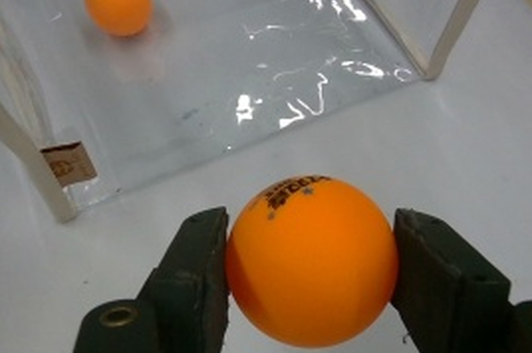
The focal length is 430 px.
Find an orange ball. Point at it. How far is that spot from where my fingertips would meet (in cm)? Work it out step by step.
Where the fingertips would meet: at (309, 250), depth: about 11.2 cm
Orange ball: at (110, 14), depth: about 25.6 cm
Forward = object depth - fingertip depth = 25.6 - 11.2 = 14.4 cm
Right of the fingertips: about -10.7 cm
Down from the fingertips: about -13.0 cm
Distance = sqrt(forward^2 + right^2 + down^2) = sqrt(14.4^2 + (-10.7)^2 + (-13.0)^2) = 22.2 cm
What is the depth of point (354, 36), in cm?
29.4
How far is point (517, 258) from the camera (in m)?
0.237
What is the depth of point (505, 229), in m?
0.244
